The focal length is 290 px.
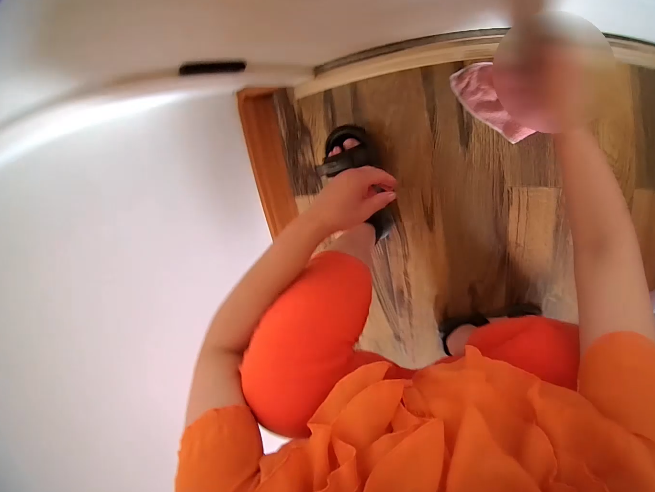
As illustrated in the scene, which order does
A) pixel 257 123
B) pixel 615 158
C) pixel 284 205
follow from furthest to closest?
pixel 284 205
pixel 257 123
pixel 615 158

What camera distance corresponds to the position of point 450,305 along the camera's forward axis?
0.59 m

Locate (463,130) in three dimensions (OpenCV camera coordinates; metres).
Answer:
(0.222, -0.198, 0.427)

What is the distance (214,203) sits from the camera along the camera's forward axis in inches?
22.17

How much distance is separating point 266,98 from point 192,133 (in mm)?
177

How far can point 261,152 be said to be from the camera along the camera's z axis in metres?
0.60

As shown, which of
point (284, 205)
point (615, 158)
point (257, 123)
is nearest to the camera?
point (615, 158)

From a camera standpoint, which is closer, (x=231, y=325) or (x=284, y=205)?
(x=231, y=325)

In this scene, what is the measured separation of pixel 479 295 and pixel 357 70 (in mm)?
506

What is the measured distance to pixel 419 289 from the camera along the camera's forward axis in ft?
2.02

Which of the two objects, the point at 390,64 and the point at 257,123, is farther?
the point at 257,123

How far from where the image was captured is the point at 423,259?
22.90 inches

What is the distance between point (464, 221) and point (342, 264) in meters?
0.27

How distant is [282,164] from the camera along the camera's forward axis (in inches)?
25.41

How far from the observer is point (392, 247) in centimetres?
60.7

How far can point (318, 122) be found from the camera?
0.57 m

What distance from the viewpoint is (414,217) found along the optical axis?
55.0 centimetres

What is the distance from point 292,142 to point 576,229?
0.56 meters

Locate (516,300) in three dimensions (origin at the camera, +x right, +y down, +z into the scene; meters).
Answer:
(0.377, 0.109, 0.496)

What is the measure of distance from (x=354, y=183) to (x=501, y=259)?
1.117ft

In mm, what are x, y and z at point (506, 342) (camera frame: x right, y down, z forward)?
(200, 110, 275)

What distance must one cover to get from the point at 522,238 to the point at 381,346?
0.48 metres

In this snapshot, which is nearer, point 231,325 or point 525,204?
point 231,325
